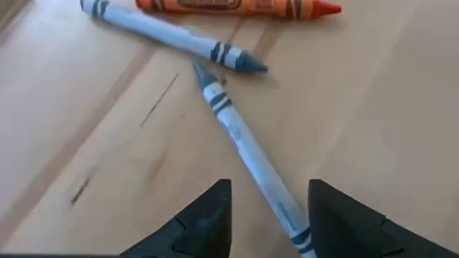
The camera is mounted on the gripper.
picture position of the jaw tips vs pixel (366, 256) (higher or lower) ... higher
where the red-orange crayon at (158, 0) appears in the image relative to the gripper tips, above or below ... above
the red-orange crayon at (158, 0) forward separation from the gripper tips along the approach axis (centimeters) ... 5.6
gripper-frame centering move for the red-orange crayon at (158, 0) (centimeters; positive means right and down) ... [-4.9, -6.7]
